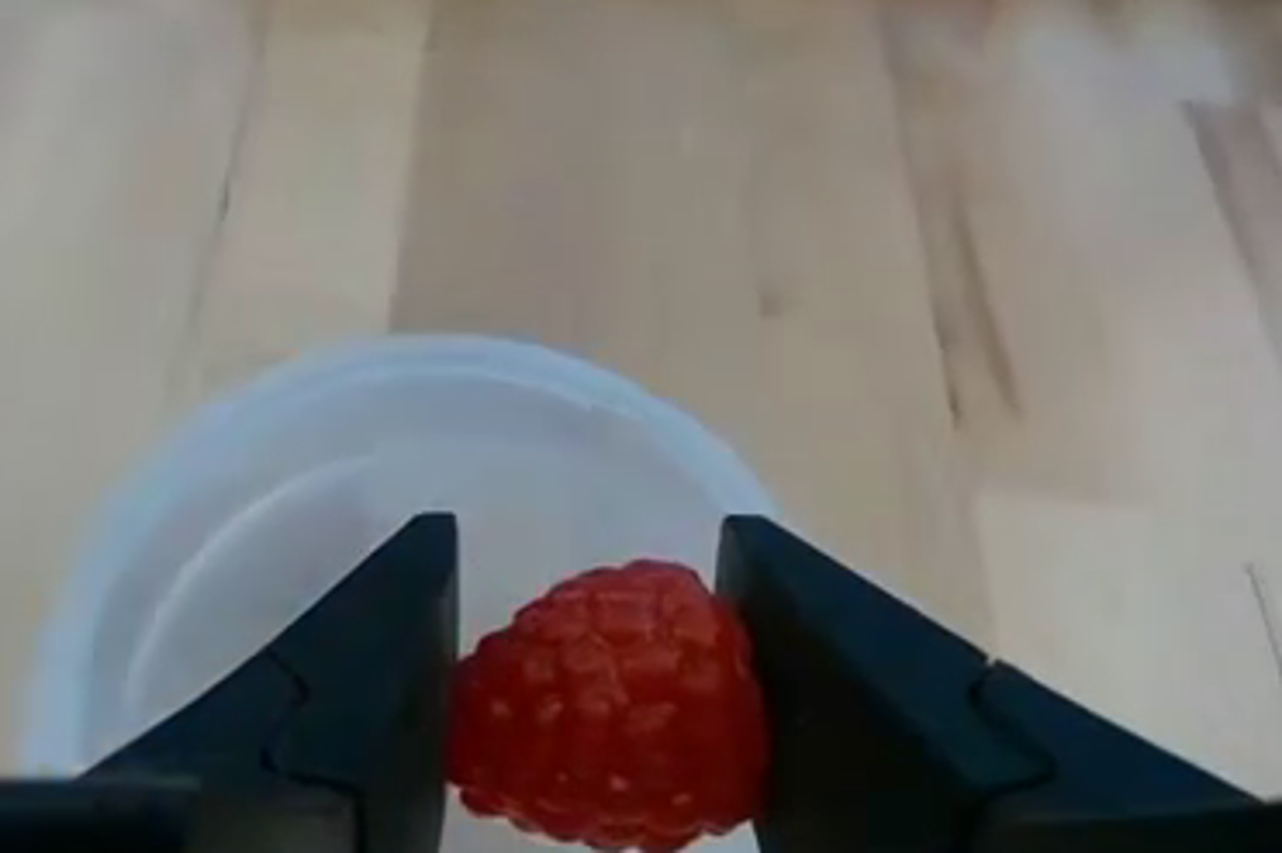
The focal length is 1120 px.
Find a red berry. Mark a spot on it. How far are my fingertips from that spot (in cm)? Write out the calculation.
Where the fingertips would meet: at (594, 570), depth ≈ 11.0 cm
Red berry: at (606, 706), depth ≈ 9.7 cm
Forward = object depth - fingertip depth = 9.7 - 11.0 = -1.3 cm
Right of the fingertips ≈ 0.0 cm
Down from the fingertips ≈ 1.0 cm
Distance = sqrt(forward^2 + right^2 + down^2) = sqrt((-1.3)^2 + 0.0^2 + 1.0^2) = 1.6 cm
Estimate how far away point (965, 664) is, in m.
0.07
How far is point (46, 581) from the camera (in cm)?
23.5
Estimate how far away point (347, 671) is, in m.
0.07
